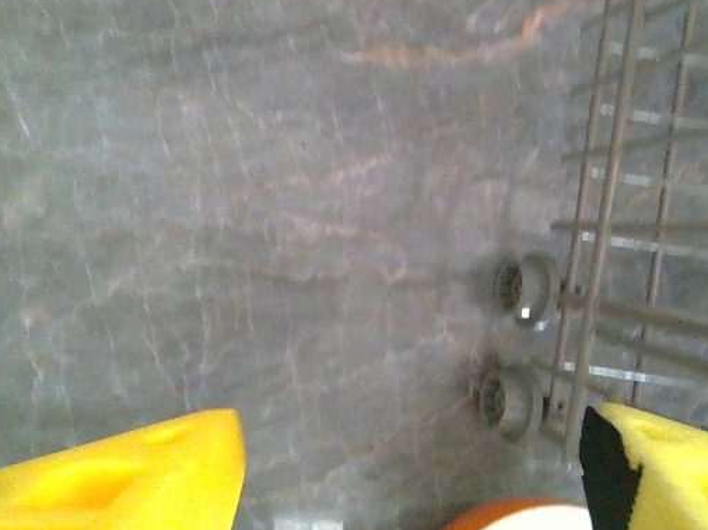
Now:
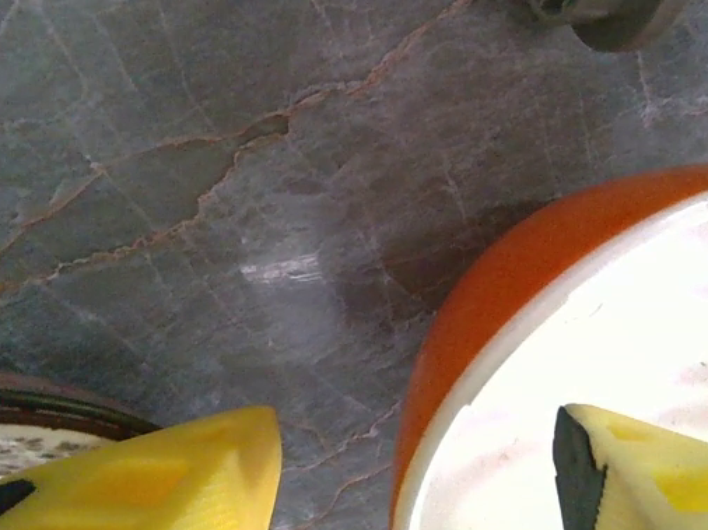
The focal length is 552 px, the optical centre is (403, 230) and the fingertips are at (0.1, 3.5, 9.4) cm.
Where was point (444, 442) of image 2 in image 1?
out of view
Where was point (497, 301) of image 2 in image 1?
out of view
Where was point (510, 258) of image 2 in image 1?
[456, 527]
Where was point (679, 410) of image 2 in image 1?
out of view
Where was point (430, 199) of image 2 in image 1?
[427, 492]
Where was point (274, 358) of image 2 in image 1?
out of view
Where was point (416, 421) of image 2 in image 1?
out of view
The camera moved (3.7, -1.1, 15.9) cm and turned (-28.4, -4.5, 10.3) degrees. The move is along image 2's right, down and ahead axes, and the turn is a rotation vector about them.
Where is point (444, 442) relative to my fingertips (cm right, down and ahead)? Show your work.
Same point in image 1: out of view, so can't triangulate
Depth ≈ 8.0 cm
Right of the camera = (x - centre x) · depth / focal length = (444 - 403) · 8.0 / 552 = 0.6 cm
Down from the camera = (y - centre y) · depth / focal length = (442 - 230) · 8.0 / 552 = 3.1 cm
Offset = (right, down, depth) - fingertips = (0.6, 3.1, 8.0) - (0.1, 3.5, 9.4) = (0.5, -0.4, -1.4) cm
Would the fingertips close on that exact spot? yes
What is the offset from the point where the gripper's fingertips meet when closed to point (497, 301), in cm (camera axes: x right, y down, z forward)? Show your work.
Same point in image 1: out of view, so can't triangulate
Depth ≈ 8.2 cm
Right of the camera = (x - centre x) · depth / focal length = (497 - 403) · 8.2 / 552 = 1.4 cm
Down from the camera = (y - centre y) · depth / focal length = (301 - 230) · 8.2 / 552 = 1.1 cm
Offset = (right, down, depth) - fingertips = (1.4, 1.1, 8.2) - (0.1, 3.5, 9.4) = (1.3, -2.4, -1.2) cm
Would the fingertips close on that exact spot? no
